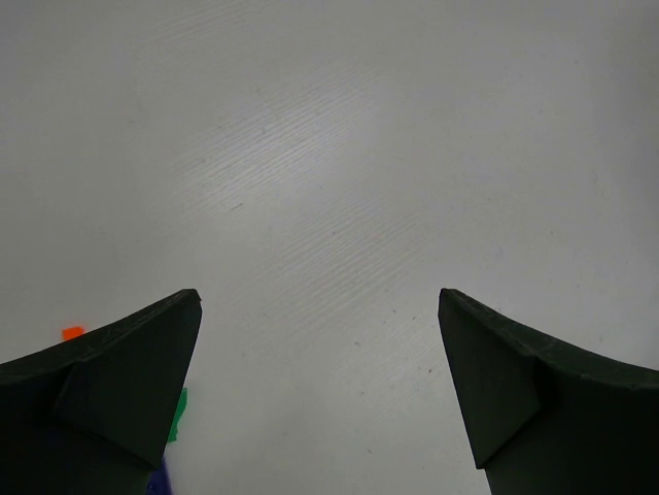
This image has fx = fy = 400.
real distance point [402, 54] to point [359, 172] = 12.9 cm.
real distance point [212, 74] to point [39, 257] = 18.6 cm.
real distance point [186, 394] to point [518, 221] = 34.0 cm.
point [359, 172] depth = 35.3 cm.
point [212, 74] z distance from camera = 32.2 cm.
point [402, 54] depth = 38.0 cm.
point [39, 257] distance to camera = 27.2 cm.
